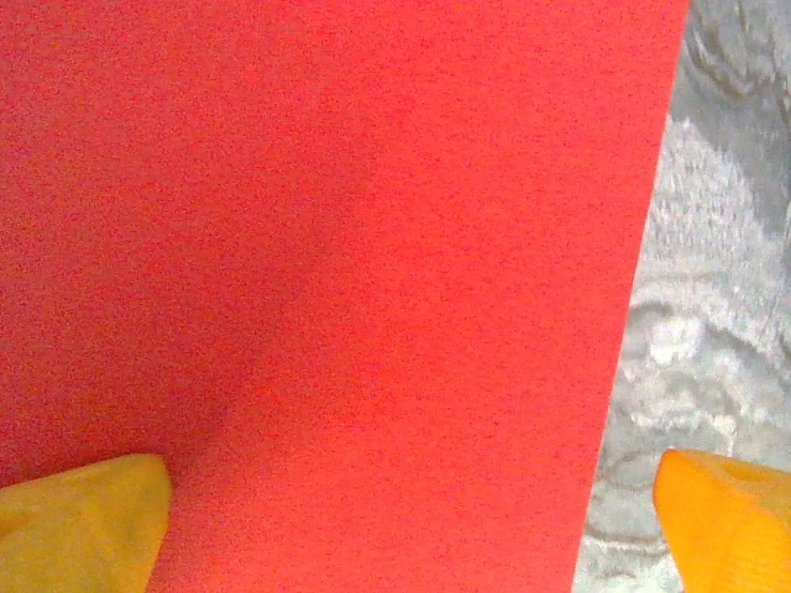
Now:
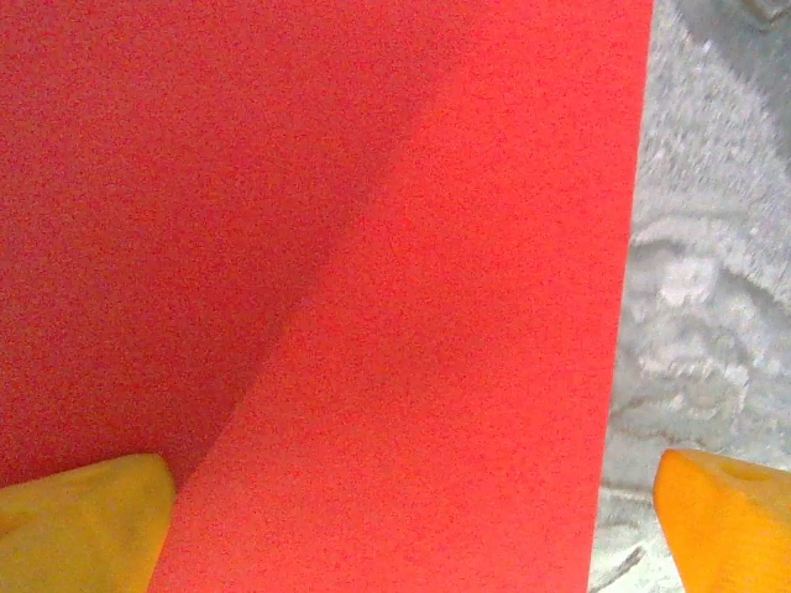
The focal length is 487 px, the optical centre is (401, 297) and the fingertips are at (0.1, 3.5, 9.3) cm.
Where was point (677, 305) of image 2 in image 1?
[666, 363]
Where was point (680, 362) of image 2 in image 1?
[670, 416]
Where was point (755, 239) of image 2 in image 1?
[737, 296]
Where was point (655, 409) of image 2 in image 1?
[647, 462]
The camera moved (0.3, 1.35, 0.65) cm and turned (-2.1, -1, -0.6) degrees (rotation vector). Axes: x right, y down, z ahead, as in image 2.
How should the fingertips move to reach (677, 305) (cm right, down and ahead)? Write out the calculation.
In image 1: (666, 363)
Lens distortion: small
Without the rotation = (666, 363) rotated by (2.1, 1, 0.6) degrees = (675, 348)
Parallax in y = 348 - 305 = 43 px
Pixels from centre = 348 - 297 = 51 px
Depth = (focal length × move down - pixels from centre × move ahead) / parallax = (487 × 1.35 - 51 × 0.65) / 43 = (657.45 - 33.15) / 43 = 624.3 / 43 = 14.5 cm
Right of the camera = (x - centre x) × depth / focal length = (677 - 401) × 14.5 / 487 = 8.2 cm
Down from the camera = (y - centre y) × depth / focal length = (305 - 297) × 14.5 / 487 = 0.2 cm
From the fingertips = (right, down, depth) - fingertips = (8.2, 0.2, 14.5) - (0.1, 3.5, 9.3) = (8.1, -3.3, 5.2) cm
Between the fingers? no
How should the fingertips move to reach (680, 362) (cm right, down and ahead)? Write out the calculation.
In image 1: (670, 416)
Lens distortion: small
Without the rotation = (670, 416) rotated by (2.1, 1, 0.6) degrees = (678, 401)
Parallax in y = 401 - 362 = 39 px
Pixels from centre = 401 - 297 = 104 px
Depth = (focal length × move down - pixels from centre × move ahead) / parallax = (487 × 1.35 - 104 × 0.65) / 39 = (657.45 - 67.6) / 39 = 589.85 / 39 = 15.1 cm
Right of the camera = (x - centre x) × depth / focal length = (680 - 401) × 15.1 / 487 = 8.7 cm
Down from the camera = (y - centre y) × depth / focal length = (362 - 297) × 15.1 / 487 = 2.0 cm
From the fingertips = (right, down, depth) - fingertips = (8.7, 2.0, 15.1) - (0.1, 3.5, 9.3) = (8.6, -1.5, 5.8) cm
Between the fingers? no
